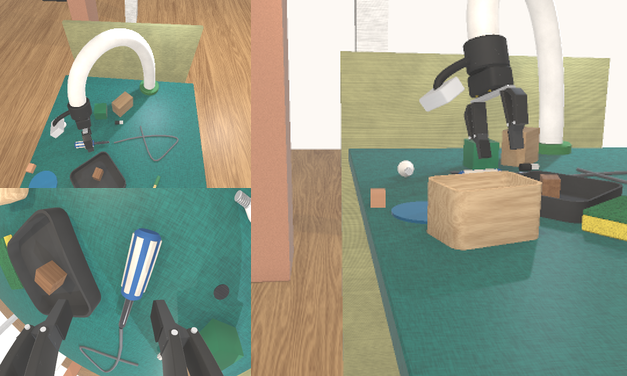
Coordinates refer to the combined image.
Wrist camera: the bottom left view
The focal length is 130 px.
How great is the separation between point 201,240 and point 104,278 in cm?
12.0

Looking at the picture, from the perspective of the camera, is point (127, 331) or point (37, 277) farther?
point (127, 331)

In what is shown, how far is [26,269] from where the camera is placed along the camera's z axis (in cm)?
20.8

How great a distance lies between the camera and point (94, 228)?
137 mm

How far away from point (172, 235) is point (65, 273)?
14.8 cm

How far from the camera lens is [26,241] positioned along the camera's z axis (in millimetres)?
176

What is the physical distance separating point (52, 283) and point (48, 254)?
5.1cm

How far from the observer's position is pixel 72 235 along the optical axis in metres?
0.142

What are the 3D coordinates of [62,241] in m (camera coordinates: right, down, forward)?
(-0.067, -0.044, 0.128)

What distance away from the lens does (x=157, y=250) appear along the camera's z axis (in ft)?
0.375

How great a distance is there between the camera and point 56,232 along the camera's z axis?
121mm

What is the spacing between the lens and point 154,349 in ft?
0.691

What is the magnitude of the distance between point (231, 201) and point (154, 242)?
88 millimetres

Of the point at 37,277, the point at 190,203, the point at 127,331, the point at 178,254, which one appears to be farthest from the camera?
the point at 127,331

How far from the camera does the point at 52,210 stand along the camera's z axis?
0.394ft

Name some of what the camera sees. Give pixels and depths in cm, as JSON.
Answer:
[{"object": "cube", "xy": [222, 343], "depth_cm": 11.3}, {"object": "block", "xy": [50, 277], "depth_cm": 15.8}, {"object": "coin", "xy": [221, 292], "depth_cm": 12.4}, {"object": "screwdriver", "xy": [138, 268], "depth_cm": 11.7}, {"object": "sponge", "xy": [7, 263], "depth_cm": 19.2}, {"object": "tray", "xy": [46, 249], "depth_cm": 17.0}]

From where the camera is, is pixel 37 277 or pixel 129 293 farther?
pixel 37 277

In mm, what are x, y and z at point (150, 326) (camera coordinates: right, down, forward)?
(37, 64, 184)
